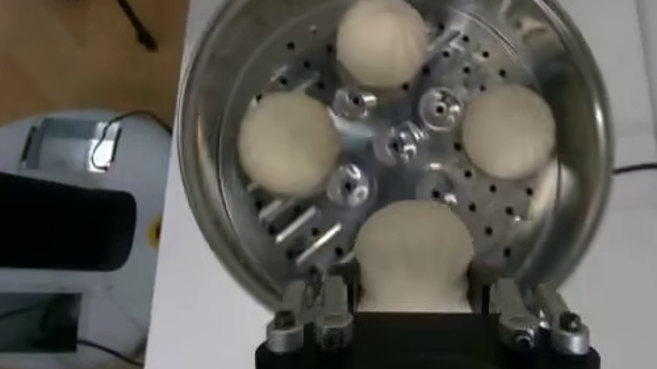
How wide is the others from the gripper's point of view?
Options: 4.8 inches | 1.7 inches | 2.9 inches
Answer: 2.9 inches
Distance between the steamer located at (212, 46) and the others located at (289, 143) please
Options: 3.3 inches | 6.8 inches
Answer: 3.3 inches
